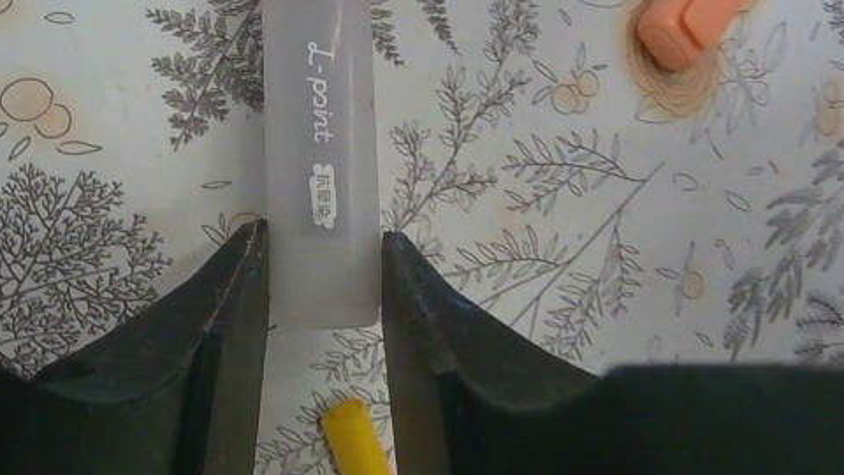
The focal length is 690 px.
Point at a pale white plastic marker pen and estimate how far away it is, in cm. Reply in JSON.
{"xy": [322, 182], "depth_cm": 14.2}
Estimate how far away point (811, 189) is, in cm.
24.6
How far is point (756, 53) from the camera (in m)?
0.24
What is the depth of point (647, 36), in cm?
21.4
